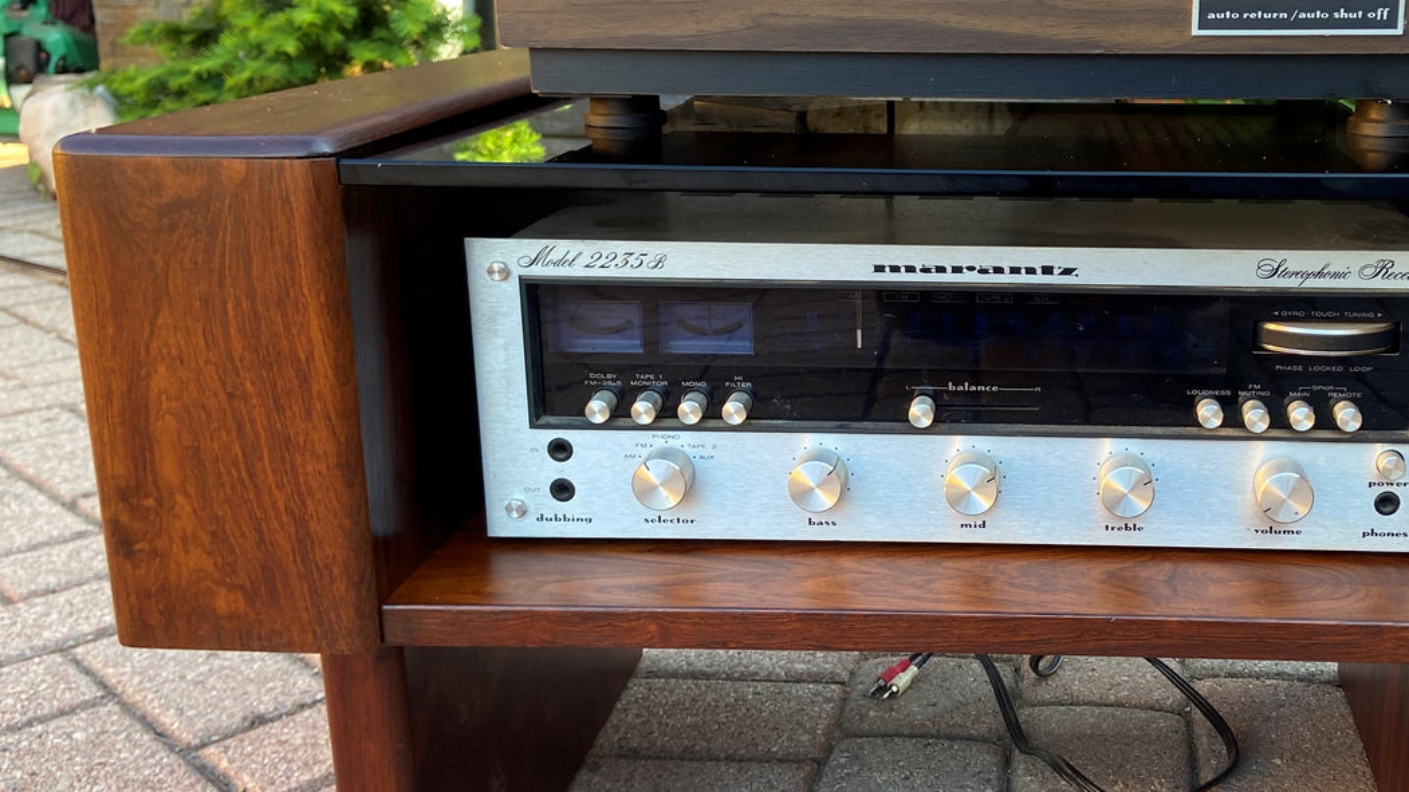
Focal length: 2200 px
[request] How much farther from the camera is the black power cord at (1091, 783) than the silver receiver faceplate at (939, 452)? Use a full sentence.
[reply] The range offset of the black power cord at (1091, 783) beyond the silver receiver faceplate at (939, 452) is 23.0 cm.
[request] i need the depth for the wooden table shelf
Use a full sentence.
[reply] The distance from the camera to the wooden table shelf is 93.7 cm.
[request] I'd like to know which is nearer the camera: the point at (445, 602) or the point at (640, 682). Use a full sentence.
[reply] Comparing the point at (445, 602) and the point at (640, 682), the smaller distance from the camera belongs to the point at (445, 602).
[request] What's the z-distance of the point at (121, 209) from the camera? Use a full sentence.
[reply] Looking through the camera, the point at (121, 209) is about 87.3 cm away.
